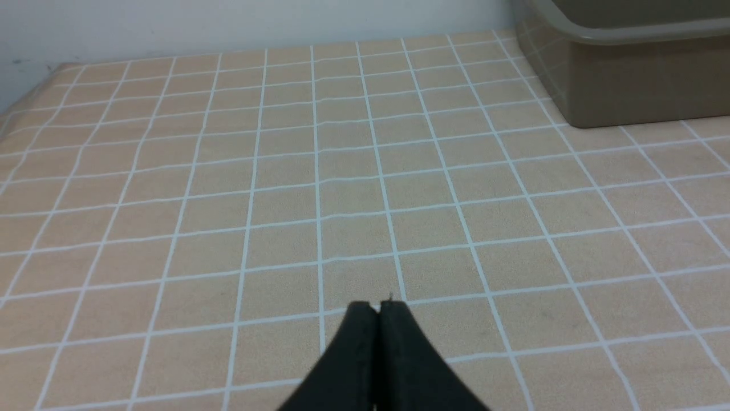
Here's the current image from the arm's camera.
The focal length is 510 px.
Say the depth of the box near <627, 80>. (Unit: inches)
14.6

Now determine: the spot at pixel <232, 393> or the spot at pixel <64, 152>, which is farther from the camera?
spot at pixel <64, 152>

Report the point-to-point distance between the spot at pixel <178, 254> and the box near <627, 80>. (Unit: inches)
13.2

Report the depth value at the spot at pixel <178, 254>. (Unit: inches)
13.4

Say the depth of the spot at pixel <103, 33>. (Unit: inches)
21.9

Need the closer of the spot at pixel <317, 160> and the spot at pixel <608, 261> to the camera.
spot at pixel <608, 261>

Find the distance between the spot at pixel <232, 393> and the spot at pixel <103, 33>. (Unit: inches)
18.1

